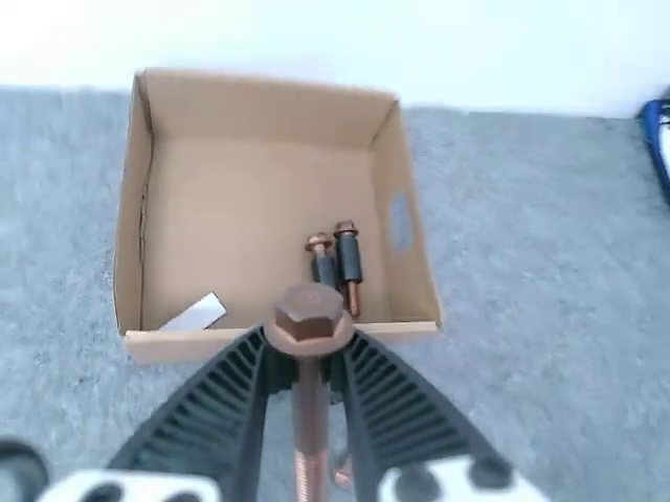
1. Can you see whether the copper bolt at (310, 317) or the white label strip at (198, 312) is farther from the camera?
white label strip
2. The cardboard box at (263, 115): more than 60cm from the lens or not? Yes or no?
No
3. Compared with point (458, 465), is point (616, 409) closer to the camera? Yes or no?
No
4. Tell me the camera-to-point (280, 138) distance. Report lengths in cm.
40.2
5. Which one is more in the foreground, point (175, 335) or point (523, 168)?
point (175, 335)
